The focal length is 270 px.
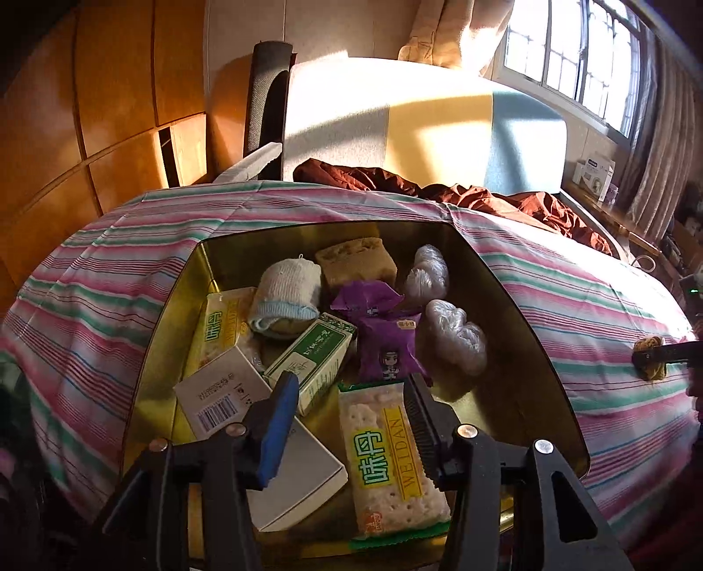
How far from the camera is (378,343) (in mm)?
187

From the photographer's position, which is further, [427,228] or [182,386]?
[427,228]

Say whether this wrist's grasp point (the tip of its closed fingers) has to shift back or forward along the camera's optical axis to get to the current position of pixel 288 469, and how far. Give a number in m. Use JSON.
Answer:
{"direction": "back", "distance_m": 0.028}

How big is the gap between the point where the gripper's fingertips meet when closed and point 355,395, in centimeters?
3.9

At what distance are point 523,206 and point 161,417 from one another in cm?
78.4

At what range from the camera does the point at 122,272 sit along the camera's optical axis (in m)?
0.29

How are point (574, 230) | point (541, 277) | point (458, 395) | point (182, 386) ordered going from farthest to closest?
point (574, 230), point (541, 277), point (458, 395), point (182, 386)

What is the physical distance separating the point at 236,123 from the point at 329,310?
130.7cm

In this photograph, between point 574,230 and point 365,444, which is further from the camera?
point 574,230

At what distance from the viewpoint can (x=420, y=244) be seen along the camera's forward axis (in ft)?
0.96

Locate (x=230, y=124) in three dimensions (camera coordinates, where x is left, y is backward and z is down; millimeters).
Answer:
(584, -1007, -895)

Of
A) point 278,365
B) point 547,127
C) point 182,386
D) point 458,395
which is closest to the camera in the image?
point 182,386

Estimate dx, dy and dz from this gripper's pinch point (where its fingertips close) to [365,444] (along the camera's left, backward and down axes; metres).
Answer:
(-0.009, -0.010, 0.044)

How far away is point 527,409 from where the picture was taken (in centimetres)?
17.0

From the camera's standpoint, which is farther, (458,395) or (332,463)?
(458,395)

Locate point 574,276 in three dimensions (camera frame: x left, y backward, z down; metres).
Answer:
(-0.376, -0.335, -0.052)

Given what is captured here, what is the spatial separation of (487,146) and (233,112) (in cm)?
113.5

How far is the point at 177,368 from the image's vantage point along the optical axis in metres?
0.18

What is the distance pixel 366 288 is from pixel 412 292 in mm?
47

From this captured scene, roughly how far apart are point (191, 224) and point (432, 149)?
0.82 metres

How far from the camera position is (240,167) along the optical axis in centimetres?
64.0

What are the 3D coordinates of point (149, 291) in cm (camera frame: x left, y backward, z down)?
(24.0, -25.8, -1.9)

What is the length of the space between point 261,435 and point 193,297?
0.21m

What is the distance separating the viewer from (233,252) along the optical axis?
266 mm

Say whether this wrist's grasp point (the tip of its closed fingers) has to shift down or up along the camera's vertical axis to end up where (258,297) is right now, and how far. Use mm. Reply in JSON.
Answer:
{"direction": "up", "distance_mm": 43}

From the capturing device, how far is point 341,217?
37.3 cm

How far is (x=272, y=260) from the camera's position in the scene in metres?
0.28
